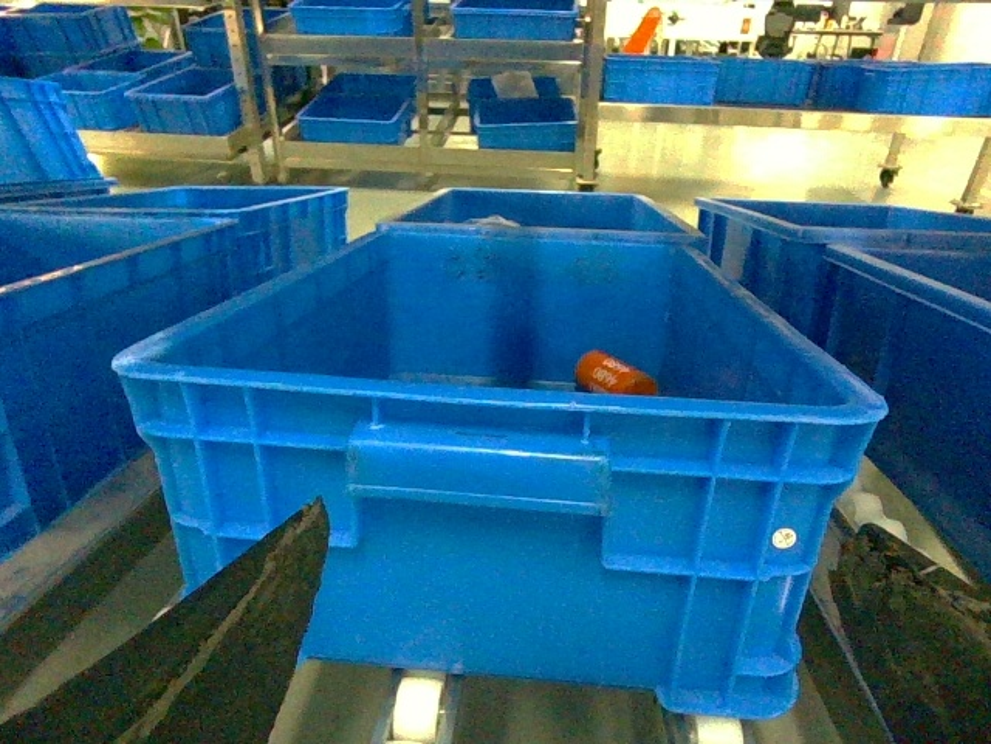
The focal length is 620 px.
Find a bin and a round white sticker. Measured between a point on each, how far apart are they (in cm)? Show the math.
Bin: at (466, 420), depth ≈ 24.6 cm
Round white sticker: at (781, 537), depth ≈ 26.4 cm
Gap in the image plane ≈ 14.2 cm
Depth gap = 26.4 − 24.6 = 1.8 cm
Total distance = √(gap in the image plane² + depth gap²) = √(14.2² + 1.8²) = 14.3 cm
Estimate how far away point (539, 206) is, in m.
1.049
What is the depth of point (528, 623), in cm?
29.1
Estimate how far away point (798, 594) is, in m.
0.276
